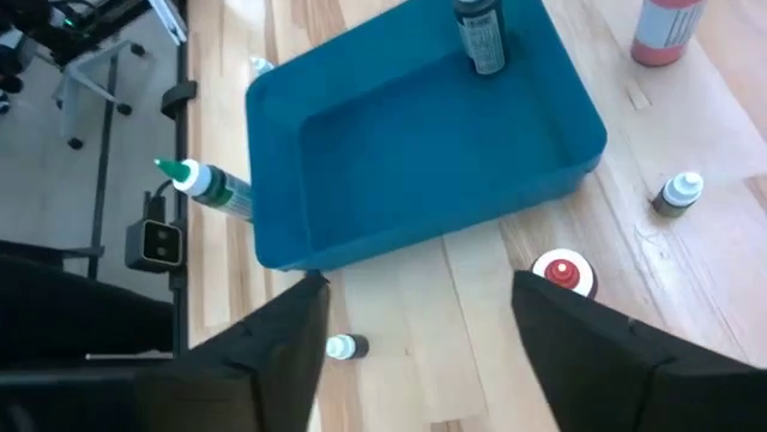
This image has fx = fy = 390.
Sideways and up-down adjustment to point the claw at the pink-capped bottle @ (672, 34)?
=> The offset is 0.18 m to the right and 0.08 m up.
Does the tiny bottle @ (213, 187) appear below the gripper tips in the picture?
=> No.
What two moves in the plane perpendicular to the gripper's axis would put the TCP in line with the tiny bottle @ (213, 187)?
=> To center the tiny bottle @ (213, 187) on the tool axis, the gripper moves 0.15 m to the left and 0.03 m down.
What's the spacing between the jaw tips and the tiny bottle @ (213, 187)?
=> Around 0.27 m to the tiny bottle @ (213, 187).
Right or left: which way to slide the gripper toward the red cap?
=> Hmm, right.
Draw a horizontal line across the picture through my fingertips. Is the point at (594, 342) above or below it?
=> In the picture, the point at (594, 342) is below the fingertips.
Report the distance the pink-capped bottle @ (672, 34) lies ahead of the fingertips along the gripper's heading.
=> Close to 0.19 m.
